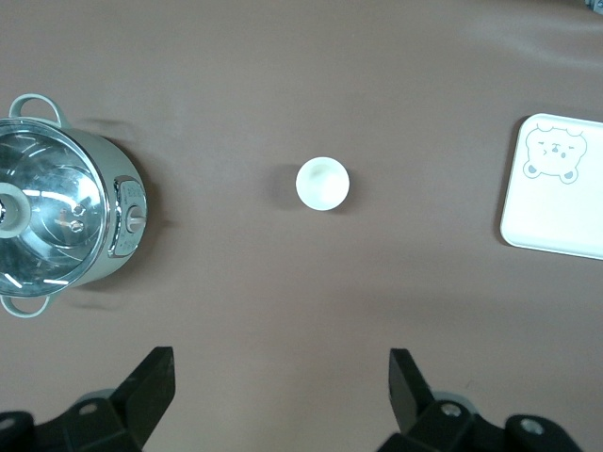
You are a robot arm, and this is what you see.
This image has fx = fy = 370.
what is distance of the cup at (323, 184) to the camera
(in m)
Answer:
0.553
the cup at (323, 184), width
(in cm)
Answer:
7.9
